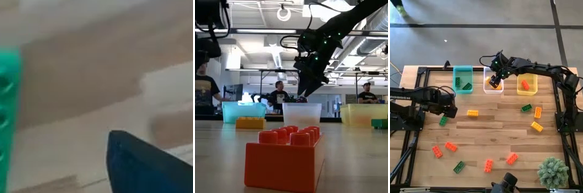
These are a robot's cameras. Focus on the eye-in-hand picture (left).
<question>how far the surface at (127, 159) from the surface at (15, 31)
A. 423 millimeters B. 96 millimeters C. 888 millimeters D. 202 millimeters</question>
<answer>B</answer>
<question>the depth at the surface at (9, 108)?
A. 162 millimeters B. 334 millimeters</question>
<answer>A</answer>
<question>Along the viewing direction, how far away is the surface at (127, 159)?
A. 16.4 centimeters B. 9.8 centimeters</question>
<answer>B</answer>
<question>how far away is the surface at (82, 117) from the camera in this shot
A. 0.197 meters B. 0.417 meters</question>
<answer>A</answer>
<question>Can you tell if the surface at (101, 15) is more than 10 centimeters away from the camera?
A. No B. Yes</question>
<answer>B</answer>
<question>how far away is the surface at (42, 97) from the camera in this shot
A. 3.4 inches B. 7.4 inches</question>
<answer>B</answer>
